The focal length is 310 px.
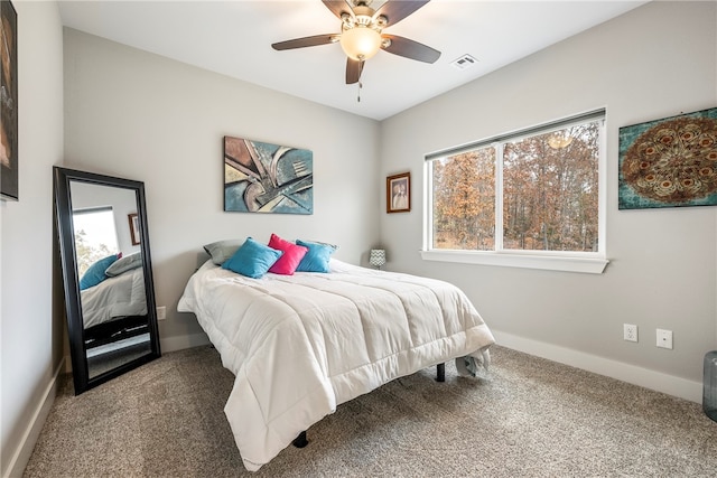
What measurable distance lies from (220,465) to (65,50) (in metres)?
3.01

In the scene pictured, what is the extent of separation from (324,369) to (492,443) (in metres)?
0.90

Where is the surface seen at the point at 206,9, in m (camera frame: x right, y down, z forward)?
(-1.03, -1.56, 2.12)

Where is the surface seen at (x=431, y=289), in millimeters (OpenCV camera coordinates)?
(461, 317, 1960)

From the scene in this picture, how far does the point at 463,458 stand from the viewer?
1.40 meters

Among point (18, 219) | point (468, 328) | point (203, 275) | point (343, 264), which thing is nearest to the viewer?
point (18, 219)

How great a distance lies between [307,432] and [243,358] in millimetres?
521

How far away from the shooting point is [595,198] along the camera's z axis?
7.77ft

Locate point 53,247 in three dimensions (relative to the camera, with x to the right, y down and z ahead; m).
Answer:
(-1.97, 0.06, 2.01)

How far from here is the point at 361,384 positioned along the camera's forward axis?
1506 mm

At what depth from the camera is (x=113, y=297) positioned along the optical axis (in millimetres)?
2262

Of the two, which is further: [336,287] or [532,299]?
[532,299]

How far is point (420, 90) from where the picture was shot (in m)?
3.28

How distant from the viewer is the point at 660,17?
200 cm

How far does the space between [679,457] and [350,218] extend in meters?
3.20

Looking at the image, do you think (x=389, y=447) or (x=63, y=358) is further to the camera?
(x=63, y=358)

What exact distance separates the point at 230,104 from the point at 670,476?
3.85m

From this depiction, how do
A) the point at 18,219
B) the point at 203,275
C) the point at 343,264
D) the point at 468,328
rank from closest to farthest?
the point at 18,219
the point at 468,328
the point at 203,275
the point at 343,264

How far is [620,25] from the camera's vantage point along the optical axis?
2.17 meters

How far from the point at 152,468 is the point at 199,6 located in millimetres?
2666

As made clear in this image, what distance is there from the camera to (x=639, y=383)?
210cm

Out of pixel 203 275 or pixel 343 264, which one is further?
pixel 343 264

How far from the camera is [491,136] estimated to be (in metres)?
2.95
